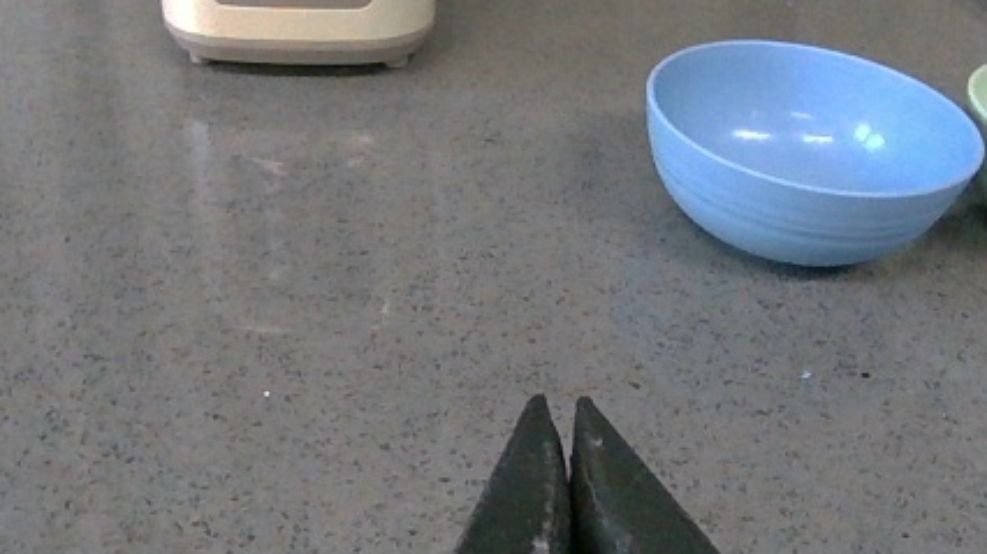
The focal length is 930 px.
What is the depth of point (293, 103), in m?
0.484
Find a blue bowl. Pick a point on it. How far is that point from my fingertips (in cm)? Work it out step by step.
Where the fingertips would meet: pixel (541, 431), depth ≈ 10.2 cm
Blue bowl: pixel (809, 154), depth ≈ 43.2 cm
Forward = object depth − fingertip depth = 43.2 − 10.2 = 33.0 cm
Right of the fingertips ≈ 15.5 cm
Down from the fingertips ≈ -6.0 cm
Total distance = √(forward² + right² + down²) = √(33.0² + 15.5² + (-6.0)²) = 36.9 cm
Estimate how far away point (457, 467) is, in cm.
28.7
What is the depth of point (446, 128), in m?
0.471
